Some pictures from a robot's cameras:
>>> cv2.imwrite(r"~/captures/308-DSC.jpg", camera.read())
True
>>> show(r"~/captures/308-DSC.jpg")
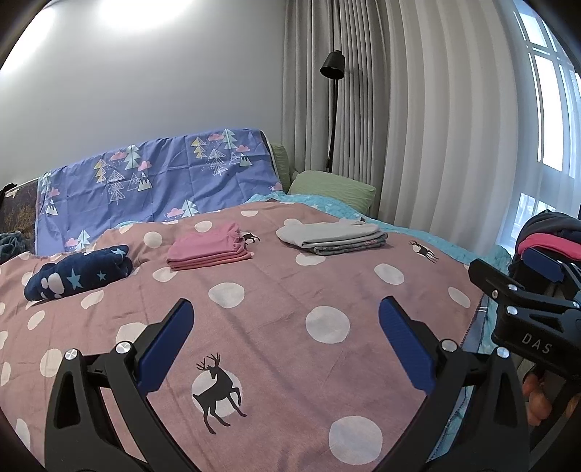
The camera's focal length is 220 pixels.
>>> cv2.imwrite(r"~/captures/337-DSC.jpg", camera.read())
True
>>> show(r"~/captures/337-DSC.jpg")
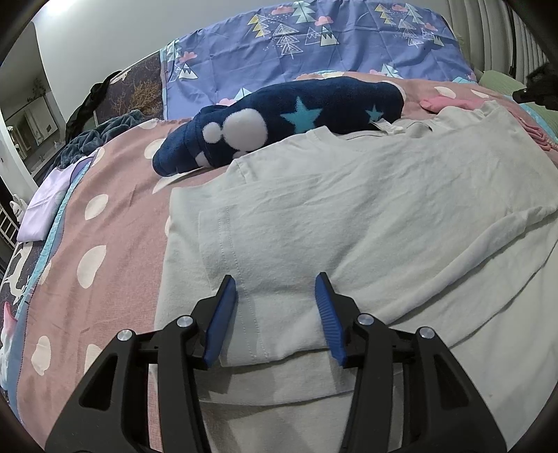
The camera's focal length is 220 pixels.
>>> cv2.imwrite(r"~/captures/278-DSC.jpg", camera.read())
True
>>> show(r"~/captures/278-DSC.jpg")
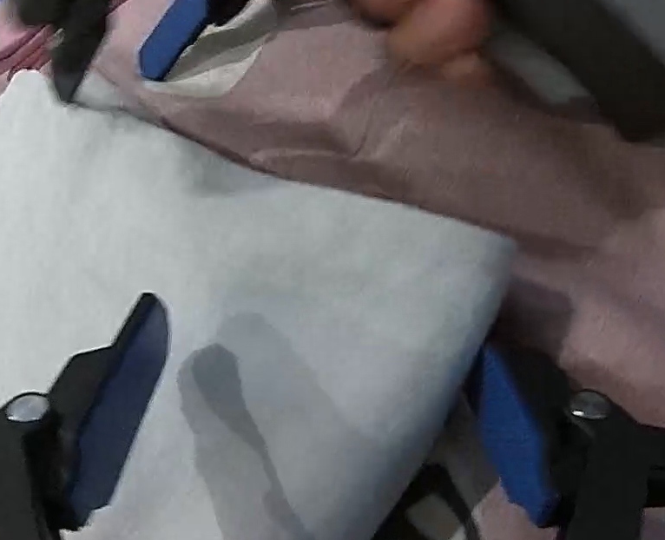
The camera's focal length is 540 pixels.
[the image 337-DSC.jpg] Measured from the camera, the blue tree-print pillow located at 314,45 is 62.3 cm away.
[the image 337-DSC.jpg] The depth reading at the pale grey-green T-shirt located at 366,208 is 13.3 cm.
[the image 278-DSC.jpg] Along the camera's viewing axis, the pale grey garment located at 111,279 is 16.0 cm out.
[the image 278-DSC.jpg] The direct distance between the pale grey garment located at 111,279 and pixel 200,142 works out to 5.6 cm.
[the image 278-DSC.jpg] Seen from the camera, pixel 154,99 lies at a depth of 19.9 cm.
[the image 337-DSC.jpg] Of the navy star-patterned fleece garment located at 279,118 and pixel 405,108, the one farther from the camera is pixel 405,108.
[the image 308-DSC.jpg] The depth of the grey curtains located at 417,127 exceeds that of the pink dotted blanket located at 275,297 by 51.6 cm.
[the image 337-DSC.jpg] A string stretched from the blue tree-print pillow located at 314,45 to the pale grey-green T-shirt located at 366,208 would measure 86.6 cm.
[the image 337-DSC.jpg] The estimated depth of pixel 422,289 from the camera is 9.1 cm.
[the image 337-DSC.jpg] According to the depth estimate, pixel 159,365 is 5.1 cm from the camera.
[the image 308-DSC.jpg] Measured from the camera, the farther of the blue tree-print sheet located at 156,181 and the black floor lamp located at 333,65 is the blue tree-print sheet.
